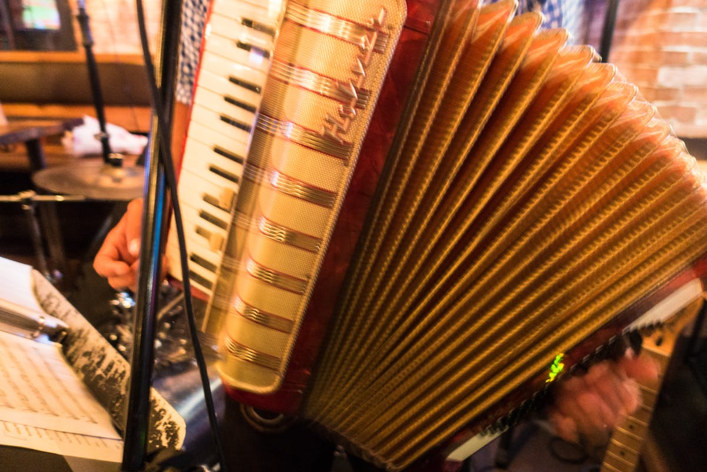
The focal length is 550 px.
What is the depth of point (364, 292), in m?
1.089
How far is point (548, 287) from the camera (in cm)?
103.3
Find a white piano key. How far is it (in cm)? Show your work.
Location: (231, 86)
Edge pixels: (198, 76), (261, 97)
Span in the image = √((261 − 198)² + (97 − 76)²) = 66 px
True span ≈ 12.0 cm
Depth = focal length × true span ÷ span in the image = 550 × 12.0 ÷ 66 = 100.0 cm
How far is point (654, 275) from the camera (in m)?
0.995
